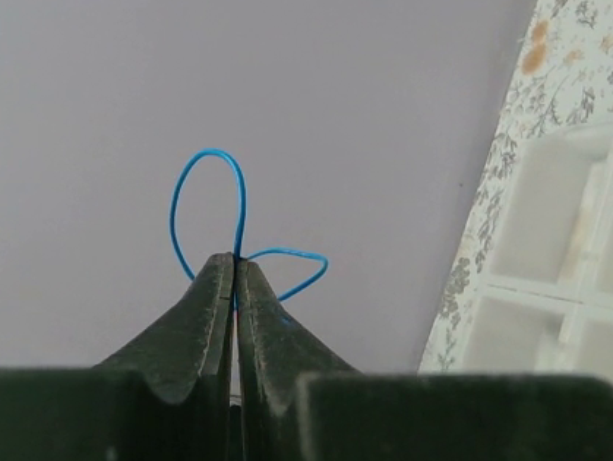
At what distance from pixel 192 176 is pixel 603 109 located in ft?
1.45

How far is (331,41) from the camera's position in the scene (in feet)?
2.34

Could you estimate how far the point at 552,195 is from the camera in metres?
0.58

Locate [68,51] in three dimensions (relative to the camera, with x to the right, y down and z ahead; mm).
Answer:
(-269, -201, 612)

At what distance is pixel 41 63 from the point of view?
1.981 ft

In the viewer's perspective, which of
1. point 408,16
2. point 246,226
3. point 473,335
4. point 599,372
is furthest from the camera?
point 408,16

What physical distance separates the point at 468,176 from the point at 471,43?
0.18 meters

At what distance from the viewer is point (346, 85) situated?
721mm

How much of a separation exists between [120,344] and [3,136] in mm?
268

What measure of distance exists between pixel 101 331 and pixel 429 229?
0.43 metres

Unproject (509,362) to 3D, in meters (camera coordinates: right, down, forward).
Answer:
(0.188, 0.122, 0.566)

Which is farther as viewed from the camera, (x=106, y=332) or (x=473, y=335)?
(x=106, y=332)

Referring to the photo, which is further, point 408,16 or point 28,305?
point 408,16

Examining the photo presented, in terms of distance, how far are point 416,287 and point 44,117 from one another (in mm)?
498

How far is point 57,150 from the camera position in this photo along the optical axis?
2.017 ft

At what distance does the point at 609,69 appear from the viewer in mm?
620

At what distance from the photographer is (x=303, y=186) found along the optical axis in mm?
709

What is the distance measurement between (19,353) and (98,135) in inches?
10.21

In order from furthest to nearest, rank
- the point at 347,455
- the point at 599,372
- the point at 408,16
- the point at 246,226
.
the point at 408,16 > the point at 246,226 > the point at 599,372 > the point at 347,455

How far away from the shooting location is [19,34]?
0.59m

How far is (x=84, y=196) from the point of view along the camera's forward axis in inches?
24.68

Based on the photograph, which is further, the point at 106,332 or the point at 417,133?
the point at 417,133

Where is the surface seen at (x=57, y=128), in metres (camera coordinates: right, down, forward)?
(-0.279, -0.115, 0.613)
